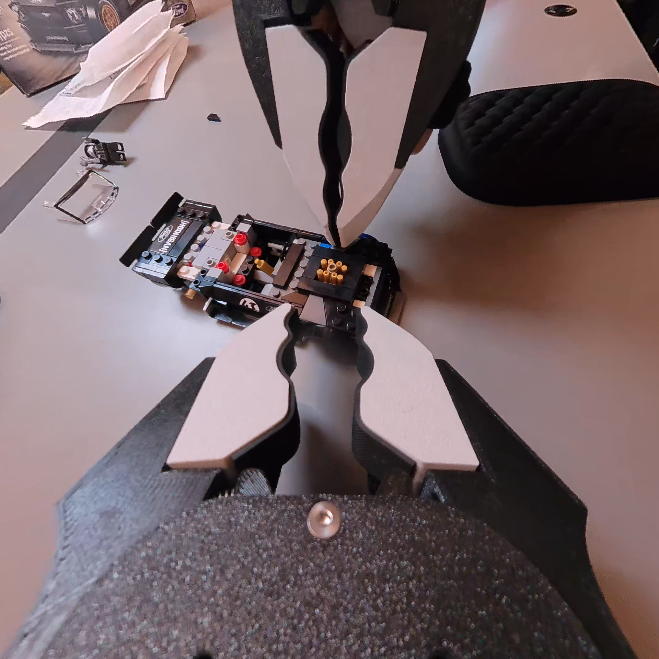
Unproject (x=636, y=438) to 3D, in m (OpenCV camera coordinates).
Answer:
(0.150, 0.053, 0.135)

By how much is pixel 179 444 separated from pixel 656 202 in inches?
12.60

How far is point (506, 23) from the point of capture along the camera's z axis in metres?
0.334

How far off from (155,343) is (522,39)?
49.4 centimetres

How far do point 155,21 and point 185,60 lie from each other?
48mm

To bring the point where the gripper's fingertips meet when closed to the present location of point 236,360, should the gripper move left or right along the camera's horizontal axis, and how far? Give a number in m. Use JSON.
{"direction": "left", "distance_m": 0.029}

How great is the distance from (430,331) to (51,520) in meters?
0.226

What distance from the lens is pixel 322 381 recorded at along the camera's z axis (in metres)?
0.161

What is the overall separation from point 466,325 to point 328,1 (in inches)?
6.39

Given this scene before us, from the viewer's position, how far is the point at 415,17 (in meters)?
0.089

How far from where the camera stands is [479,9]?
0.273 ft

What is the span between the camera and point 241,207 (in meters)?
0.231

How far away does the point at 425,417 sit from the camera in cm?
7.3

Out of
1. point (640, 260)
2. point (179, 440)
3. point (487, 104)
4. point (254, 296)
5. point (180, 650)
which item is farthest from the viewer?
point (487, 104)

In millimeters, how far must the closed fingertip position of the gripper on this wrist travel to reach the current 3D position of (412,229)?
110

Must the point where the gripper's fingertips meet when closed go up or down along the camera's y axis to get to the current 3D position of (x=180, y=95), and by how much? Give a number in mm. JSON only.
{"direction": "up", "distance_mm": 267}

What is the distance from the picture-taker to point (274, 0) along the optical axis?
10.1 cm

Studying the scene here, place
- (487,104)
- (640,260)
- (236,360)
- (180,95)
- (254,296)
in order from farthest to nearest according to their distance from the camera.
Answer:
(180,95) > (487,104) > (640,260) > (254,296) > (236,360)

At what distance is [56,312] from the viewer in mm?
199

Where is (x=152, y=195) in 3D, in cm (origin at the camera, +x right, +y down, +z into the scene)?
(-15.8, -12.0, 24.8)

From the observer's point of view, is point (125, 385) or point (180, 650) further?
point (125, 385)

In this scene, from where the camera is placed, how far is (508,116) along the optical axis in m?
0.222

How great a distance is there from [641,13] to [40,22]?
97.2 centimetres

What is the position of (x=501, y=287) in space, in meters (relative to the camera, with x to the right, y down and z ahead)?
(0.111, -0.027, 0.178)

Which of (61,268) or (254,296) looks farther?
(61,268)

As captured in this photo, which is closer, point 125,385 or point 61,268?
point 125,385

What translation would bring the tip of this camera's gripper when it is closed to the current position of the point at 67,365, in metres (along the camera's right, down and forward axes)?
(-0.168, 0.033, 0.035)
